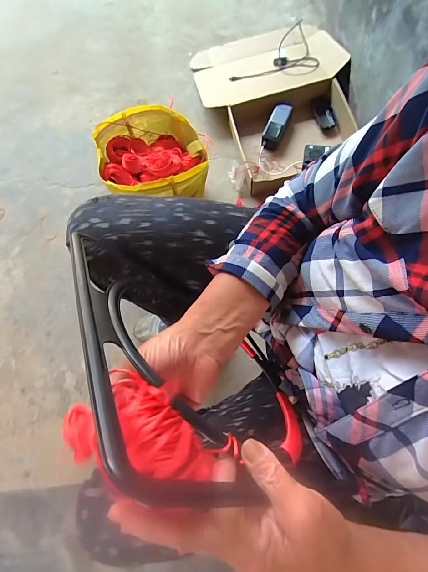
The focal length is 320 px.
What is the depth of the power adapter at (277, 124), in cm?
93.7
